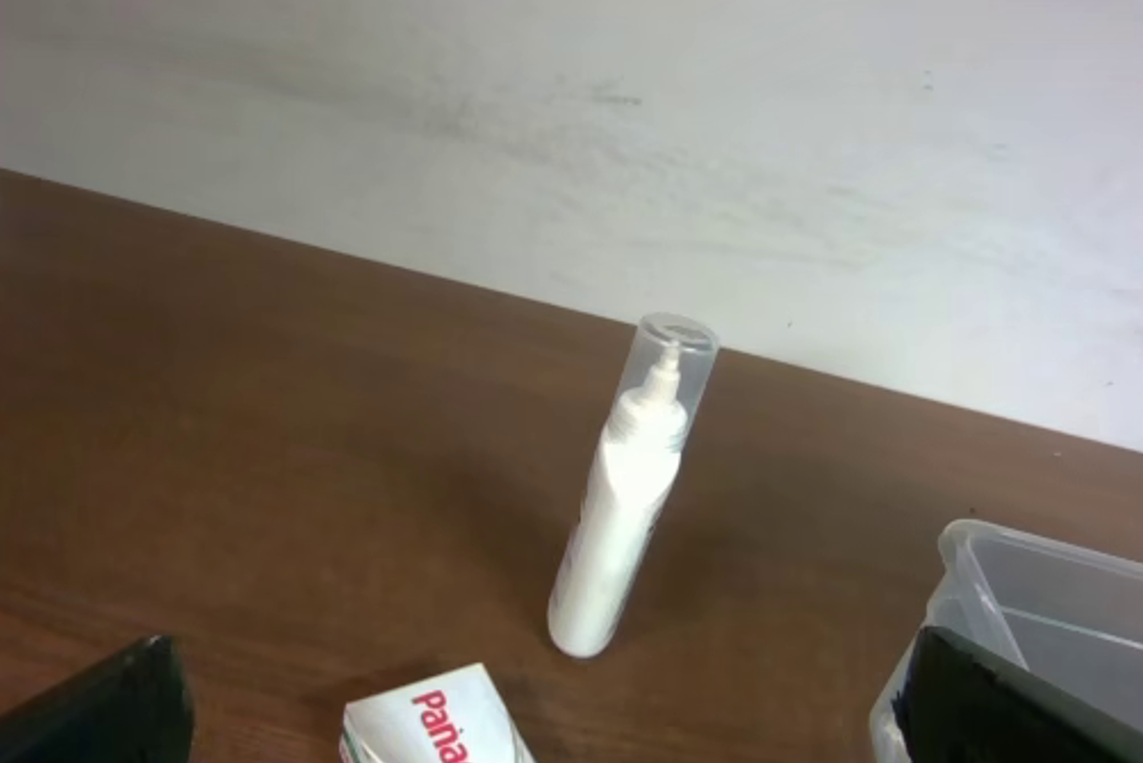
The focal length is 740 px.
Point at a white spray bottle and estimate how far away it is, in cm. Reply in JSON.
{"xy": [675, 347], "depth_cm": 25.6}
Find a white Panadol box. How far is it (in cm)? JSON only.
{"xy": [431, 748], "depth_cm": 23.0}
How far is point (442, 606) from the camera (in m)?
0.320
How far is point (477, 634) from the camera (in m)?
0.311
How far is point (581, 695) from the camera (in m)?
0.296
